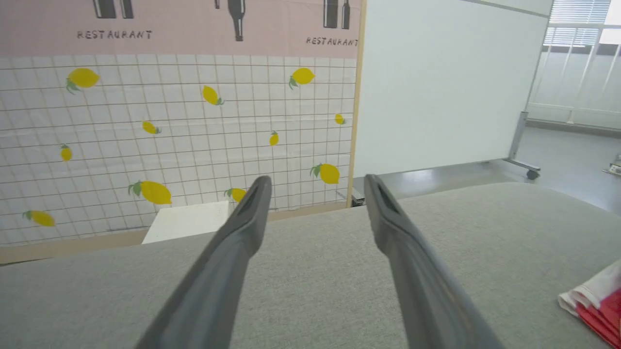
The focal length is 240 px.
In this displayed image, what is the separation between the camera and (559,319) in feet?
0.68

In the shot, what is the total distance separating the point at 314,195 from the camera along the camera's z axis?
0.92 m

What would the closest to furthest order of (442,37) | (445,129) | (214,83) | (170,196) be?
(214,83) → (170,196) → (442,37) → (445,129)

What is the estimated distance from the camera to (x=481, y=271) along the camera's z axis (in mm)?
265

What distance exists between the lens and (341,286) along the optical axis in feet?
0.82

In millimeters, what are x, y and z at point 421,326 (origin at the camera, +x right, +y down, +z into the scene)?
(31, 43, 62)

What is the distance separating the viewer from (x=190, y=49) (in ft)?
2.10

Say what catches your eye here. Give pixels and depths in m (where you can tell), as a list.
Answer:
- lemon-patterned wall (170,121): 0.690 m
- white panel (436,87): 1.104 m
- shorts (597,301)
- small white box (189,220): 0.728 m

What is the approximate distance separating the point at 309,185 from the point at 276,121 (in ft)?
0.89

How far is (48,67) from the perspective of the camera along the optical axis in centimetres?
56.2

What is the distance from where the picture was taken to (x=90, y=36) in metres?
0.57

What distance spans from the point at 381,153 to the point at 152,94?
0.94 metres

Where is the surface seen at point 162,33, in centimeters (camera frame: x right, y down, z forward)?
(-37.6, -34.4, 60.8)

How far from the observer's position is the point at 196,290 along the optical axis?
0.198ft

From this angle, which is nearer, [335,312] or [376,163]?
[335,312]

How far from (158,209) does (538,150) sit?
2511 mm

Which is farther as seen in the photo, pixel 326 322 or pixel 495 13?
pixel 495 13

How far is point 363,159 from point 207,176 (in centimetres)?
69.3
